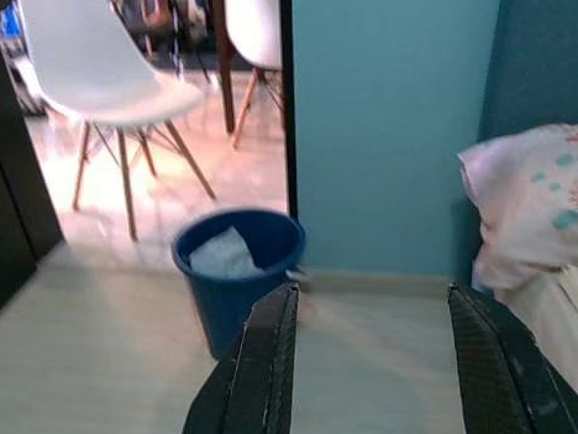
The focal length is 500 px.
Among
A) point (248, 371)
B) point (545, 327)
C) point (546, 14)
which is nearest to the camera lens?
point (248, 371)

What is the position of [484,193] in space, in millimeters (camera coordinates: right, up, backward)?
(353, 42, -884)

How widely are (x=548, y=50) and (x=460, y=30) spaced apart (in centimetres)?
17.5

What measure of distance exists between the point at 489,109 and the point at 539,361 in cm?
104.7

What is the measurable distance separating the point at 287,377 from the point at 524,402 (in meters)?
0.038

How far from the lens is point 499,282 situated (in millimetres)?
763

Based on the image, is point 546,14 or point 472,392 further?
point 546,14

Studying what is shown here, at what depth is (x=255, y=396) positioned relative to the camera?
0.240ft

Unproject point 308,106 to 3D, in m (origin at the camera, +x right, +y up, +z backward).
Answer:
(0.045, 0.246, -1.137)

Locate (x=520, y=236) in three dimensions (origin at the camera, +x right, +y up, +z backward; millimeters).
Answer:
(353, -30, -740)

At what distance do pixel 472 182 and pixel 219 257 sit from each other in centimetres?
57.8

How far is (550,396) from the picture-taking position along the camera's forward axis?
70 mm

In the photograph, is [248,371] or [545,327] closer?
[248,371]

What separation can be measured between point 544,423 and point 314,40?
1070 millimetres

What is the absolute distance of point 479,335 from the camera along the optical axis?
86 millimetres

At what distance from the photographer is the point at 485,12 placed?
97.5cm

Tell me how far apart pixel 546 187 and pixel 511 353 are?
0.766 m

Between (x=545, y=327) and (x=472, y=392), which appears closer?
(x=472, y=392)

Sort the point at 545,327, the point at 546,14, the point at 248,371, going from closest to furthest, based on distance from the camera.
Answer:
the point at 248,371, the point at 545,327, the point at 546,14

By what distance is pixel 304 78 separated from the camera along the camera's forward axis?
110.6 centimetres

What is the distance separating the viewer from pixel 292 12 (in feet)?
3.412

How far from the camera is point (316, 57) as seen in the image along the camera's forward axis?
1078mm

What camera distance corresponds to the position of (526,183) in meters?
0.772
